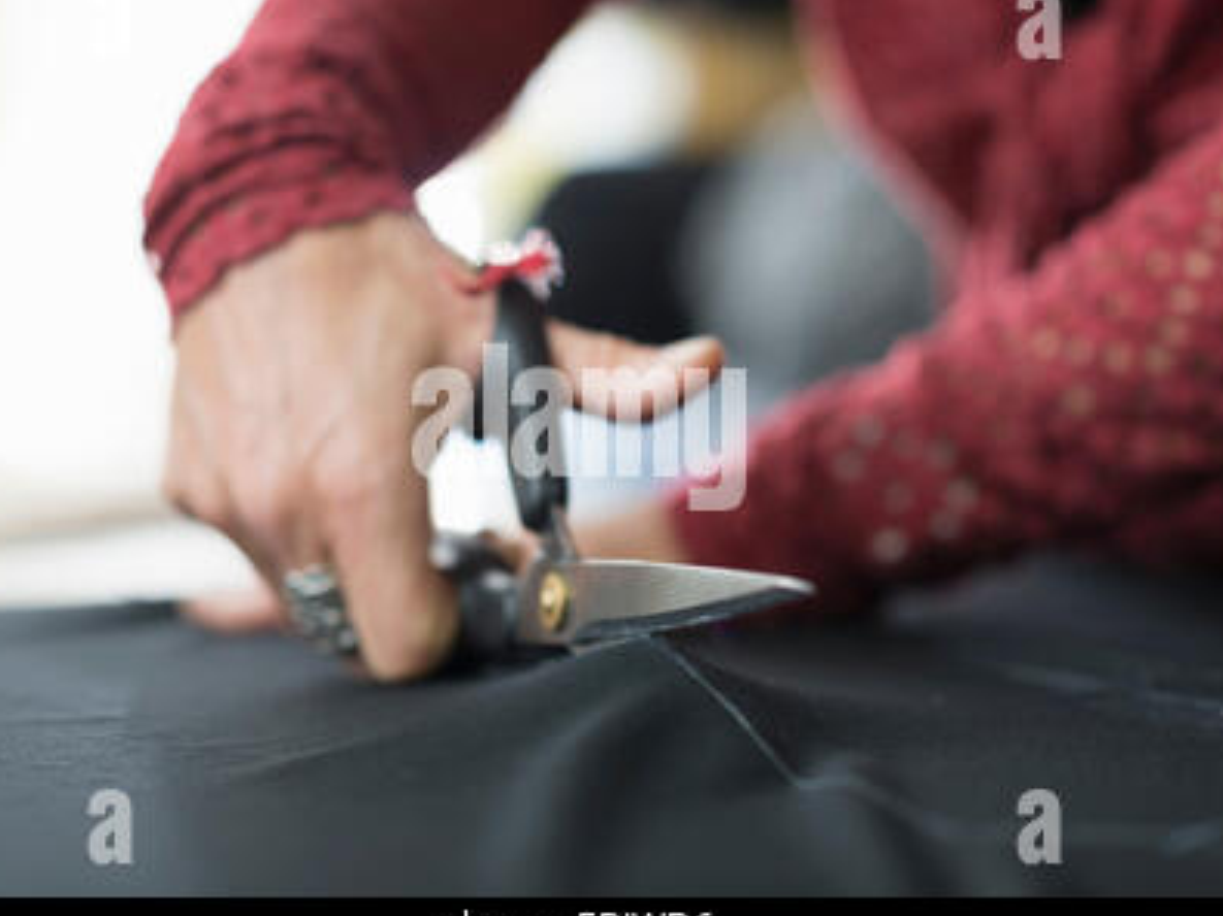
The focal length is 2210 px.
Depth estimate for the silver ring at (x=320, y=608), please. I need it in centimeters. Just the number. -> 66.3
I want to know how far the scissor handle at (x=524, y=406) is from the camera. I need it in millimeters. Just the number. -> 613
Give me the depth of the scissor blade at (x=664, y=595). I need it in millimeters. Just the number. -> 573
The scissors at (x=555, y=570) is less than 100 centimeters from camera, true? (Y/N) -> Y
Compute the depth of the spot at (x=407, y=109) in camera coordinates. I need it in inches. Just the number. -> 28.3
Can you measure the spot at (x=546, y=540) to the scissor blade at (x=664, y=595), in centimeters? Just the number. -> 6.4
